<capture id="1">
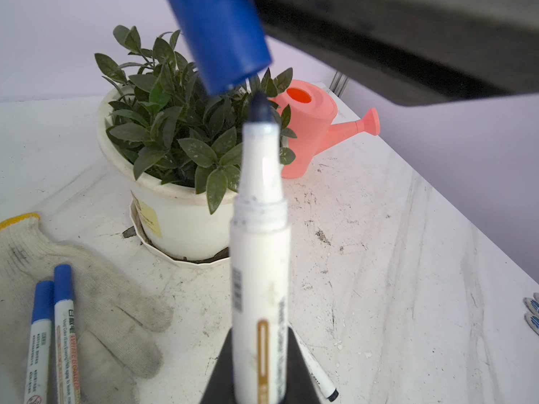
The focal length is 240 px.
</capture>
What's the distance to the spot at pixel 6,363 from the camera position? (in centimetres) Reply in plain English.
Approximately 19.1 cm.
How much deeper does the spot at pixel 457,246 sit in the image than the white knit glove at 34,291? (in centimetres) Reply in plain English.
Just about 23.3 cm.
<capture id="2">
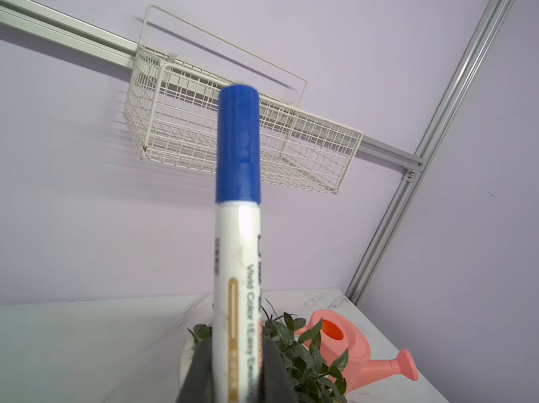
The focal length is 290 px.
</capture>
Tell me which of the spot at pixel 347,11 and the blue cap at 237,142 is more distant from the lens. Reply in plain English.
I'd go with the spot at pixel 347,11.
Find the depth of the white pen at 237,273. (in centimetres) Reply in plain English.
I'd say 7.1 cm.
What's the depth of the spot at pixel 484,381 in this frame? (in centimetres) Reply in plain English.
Maybe 63.9 cm.
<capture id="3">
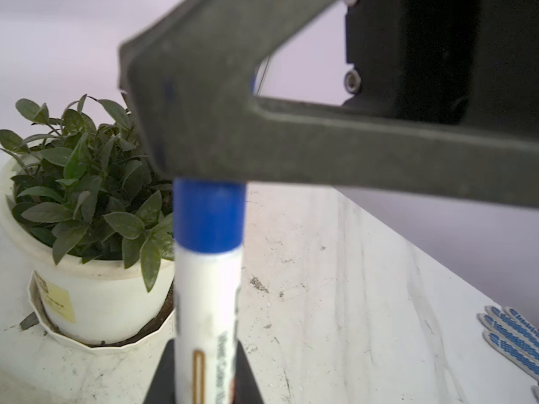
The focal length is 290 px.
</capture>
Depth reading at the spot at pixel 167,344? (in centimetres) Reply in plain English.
Roughly 8.3 cm from the viewpoint.
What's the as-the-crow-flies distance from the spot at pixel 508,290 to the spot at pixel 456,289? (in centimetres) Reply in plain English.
Somewhere around 12.1 cm.
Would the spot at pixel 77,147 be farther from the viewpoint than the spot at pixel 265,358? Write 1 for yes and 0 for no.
0
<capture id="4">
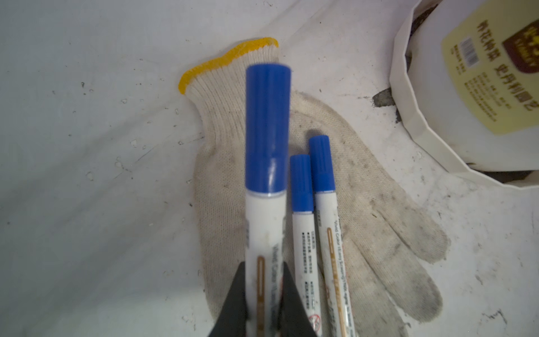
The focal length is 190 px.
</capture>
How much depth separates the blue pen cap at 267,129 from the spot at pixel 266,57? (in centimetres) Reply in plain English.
About 8.2 cm further away.
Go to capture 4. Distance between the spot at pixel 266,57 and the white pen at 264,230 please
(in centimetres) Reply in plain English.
Best guess: 12.0 cm.
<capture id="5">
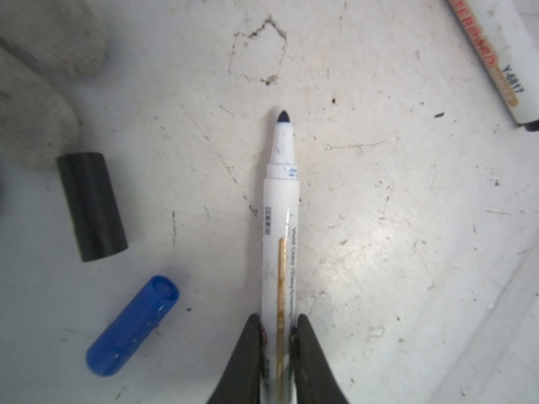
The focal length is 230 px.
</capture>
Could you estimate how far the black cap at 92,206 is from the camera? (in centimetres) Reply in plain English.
About 7.9 cm.
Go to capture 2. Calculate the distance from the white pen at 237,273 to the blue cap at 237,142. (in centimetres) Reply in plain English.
Close to 3.1 cm.
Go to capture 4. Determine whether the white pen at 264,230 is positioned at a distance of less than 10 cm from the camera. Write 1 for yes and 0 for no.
1
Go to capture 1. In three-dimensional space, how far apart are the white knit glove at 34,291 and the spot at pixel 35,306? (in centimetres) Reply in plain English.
~2.1 cm
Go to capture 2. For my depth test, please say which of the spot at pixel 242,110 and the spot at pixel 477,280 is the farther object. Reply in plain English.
The spot at pixel 477,280 is further away.
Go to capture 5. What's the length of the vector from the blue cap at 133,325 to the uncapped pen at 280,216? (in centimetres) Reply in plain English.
It's about 6.4 cm.
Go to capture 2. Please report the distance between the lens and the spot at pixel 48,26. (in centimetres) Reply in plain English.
The spot at pixel 48,26 sits about 28.9 cm away.
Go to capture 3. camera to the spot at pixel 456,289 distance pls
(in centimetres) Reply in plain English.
Depth: 57.4 cm.
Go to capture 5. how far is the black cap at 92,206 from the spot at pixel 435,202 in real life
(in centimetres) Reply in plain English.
Around 13.3 cm, point to point.
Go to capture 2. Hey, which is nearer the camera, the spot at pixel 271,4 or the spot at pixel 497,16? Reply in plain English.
Closer: the spot at pixel 271,4
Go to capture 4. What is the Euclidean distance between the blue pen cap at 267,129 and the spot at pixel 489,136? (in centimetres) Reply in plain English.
I'd say 14.2 cm.
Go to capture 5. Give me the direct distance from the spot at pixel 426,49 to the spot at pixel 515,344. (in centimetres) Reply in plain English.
The distance is about 13.7 cm.
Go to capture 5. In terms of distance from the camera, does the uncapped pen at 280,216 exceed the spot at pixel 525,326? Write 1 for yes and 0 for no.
0
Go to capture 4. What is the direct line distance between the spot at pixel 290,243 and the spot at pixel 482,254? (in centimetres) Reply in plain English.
I get 14.8 cm.
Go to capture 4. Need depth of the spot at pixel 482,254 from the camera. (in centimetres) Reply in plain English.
Approximately 14.2 cm.
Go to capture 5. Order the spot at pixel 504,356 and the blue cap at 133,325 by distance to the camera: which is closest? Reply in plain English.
The closer one is the blue cap at 133,325.
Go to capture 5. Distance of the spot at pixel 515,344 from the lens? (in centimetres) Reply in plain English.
Approximately 10.6 cm.
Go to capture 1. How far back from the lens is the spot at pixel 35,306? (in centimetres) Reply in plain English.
That's 20.8 cm.
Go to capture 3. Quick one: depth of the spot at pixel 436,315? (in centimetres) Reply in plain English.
Its depth is about 50.2 cm.
